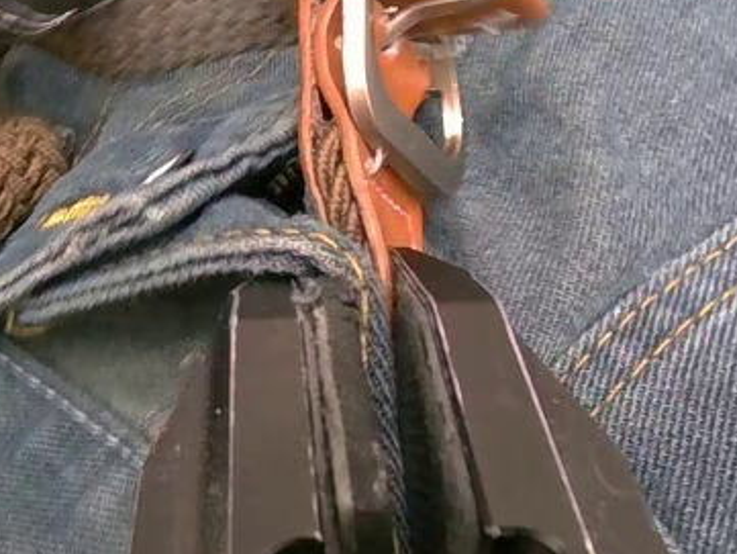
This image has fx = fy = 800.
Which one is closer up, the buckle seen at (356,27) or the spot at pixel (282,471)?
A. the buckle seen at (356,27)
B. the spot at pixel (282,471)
B

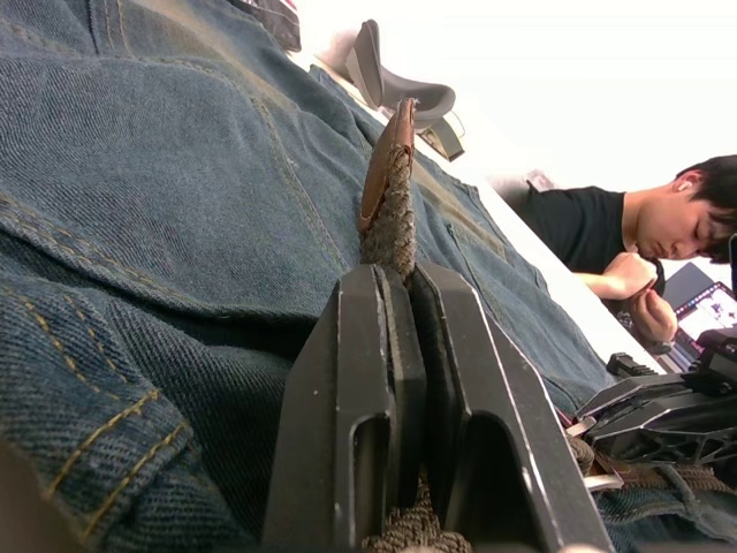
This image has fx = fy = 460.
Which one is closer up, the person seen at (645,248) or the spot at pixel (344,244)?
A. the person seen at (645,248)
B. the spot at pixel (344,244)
B

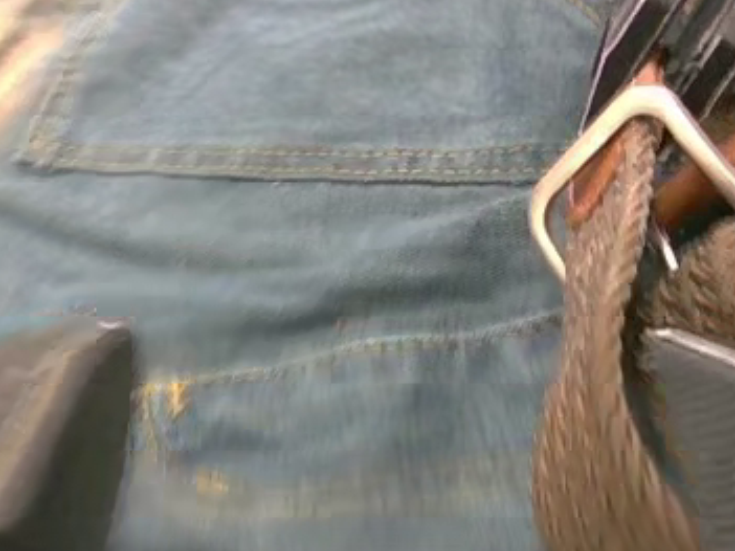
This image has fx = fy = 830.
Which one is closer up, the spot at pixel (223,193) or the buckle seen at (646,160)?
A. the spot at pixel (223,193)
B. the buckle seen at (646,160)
B

